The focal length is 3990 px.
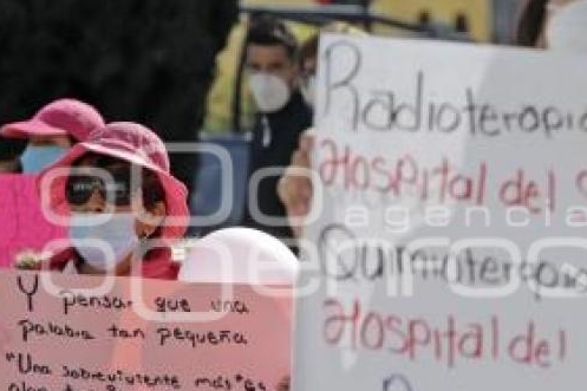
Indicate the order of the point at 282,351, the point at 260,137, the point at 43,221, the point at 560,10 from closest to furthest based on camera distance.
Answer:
the point at 560,10, the point at 282,351, the point at 43,221, the point at 260,137

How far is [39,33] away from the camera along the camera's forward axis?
1753cm

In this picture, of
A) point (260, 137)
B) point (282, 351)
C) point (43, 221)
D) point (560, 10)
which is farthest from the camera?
point (260, 137)

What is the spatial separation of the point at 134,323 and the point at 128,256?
5.5 inches

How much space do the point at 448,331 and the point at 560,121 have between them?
1.10 ft

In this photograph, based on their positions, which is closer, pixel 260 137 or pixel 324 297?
pixel 324 297

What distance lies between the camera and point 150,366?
25.9ft

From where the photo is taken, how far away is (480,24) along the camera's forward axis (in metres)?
49.9

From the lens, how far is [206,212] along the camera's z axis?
19.4m

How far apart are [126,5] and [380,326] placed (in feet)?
40.3

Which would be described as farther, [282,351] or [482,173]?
[282,351]

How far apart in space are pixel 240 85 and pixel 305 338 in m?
16.9

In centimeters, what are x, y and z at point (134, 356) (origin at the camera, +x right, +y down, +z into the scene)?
(-32, 32, 791)

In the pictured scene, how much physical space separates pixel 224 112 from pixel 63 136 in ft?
74.6

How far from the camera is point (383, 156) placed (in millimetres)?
5645

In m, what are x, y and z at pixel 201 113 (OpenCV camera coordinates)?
(-0.43, -0.38, 18.62)

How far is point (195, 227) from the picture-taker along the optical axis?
57.9 ft

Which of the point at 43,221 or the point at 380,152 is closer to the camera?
the point at 380,152

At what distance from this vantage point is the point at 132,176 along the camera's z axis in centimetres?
795

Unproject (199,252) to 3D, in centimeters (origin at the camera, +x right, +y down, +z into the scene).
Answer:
(-18, 11, 776)

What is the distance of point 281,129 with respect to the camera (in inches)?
595

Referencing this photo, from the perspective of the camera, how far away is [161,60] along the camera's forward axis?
1798 cm

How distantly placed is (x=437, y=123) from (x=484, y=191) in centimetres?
12
